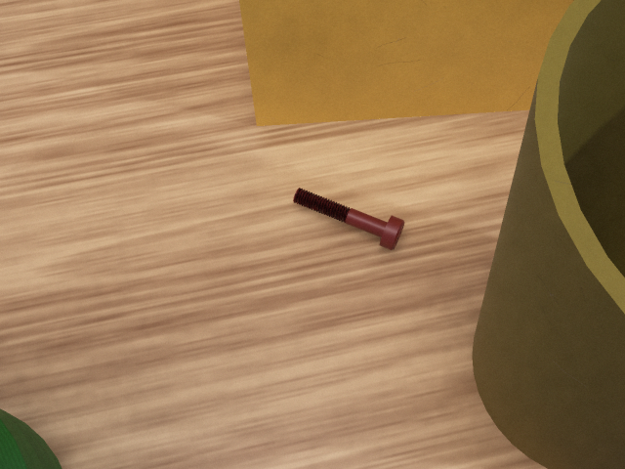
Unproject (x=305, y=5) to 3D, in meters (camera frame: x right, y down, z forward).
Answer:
(-0.002, -0.058, 0.177)

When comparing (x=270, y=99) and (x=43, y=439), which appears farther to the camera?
(x=270, y=99)

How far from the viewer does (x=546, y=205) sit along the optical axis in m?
0.09

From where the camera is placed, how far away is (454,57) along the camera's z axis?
19.9cm

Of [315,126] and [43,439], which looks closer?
[43,439]

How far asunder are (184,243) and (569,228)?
137 mm

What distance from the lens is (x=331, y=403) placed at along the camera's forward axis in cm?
18.4

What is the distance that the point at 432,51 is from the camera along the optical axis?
0.20 metres

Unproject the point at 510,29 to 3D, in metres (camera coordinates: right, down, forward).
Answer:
(0.054, -0.056, 0.190)

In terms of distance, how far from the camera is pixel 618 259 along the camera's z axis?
0.613 feet

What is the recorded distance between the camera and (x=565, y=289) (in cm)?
9.4

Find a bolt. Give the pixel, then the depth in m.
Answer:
(354,217), 0.200 m

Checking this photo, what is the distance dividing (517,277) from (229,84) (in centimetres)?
14.2

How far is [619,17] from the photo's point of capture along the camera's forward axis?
0.371 feet

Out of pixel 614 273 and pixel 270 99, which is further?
pixel 270 99

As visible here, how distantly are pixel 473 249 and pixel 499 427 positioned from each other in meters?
0.05

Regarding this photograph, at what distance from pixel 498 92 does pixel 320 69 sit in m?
0.06

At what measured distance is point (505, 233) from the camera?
123 mm
